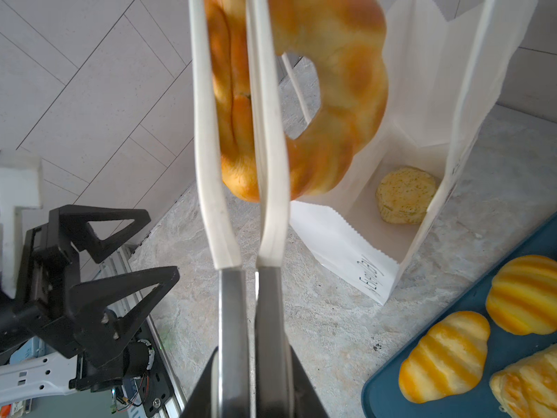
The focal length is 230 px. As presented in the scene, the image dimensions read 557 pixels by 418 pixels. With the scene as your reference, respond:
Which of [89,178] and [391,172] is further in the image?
[89,178]

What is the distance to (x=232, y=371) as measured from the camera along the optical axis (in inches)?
2.26

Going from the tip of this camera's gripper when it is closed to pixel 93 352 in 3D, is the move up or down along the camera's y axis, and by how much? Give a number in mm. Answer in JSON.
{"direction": "down", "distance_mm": 44}

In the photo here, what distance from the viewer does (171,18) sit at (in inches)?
18.37

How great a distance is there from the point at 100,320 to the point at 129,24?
503mm

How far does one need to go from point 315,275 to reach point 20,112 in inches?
23.31

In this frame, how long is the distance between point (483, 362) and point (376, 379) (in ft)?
0.409

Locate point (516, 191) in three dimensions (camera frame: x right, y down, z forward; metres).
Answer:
(0.333, -0.021, 0.382)

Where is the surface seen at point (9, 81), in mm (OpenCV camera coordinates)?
(-446, -200, 348)

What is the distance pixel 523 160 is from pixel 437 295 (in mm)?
223

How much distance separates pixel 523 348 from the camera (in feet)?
1.024

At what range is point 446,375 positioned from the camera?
29.4 cm

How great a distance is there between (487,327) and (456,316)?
0.030m

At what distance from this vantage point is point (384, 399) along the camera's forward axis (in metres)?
0.329

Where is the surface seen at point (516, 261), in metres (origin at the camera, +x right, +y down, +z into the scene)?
(0.291, 0.062, 0.328)

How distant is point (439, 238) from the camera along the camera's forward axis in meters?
0.386

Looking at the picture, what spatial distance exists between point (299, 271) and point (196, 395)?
1.253 ft

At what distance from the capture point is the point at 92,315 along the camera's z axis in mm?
146

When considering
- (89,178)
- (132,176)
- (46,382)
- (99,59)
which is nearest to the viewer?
(46,382)

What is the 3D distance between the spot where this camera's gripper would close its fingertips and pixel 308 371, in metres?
0.341

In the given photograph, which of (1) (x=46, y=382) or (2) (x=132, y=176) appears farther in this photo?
(2) (x=132, y=176)

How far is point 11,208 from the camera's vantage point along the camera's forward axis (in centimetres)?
12.9

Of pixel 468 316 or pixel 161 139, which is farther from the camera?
pixel 161 139

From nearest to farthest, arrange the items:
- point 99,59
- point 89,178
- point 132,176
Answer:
point 99,59
point 89,178
point 132,176

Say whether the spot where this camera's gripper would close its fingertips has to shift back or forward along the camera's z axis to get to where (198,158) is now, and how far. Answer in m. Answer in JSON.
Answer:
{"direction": "back", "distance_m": 0.021}

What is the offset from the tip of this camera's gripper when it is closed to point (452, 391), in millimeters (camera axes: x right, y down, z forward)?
(218, 146, 204)

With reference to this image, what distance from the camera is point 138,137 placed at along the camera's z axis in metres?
0.531
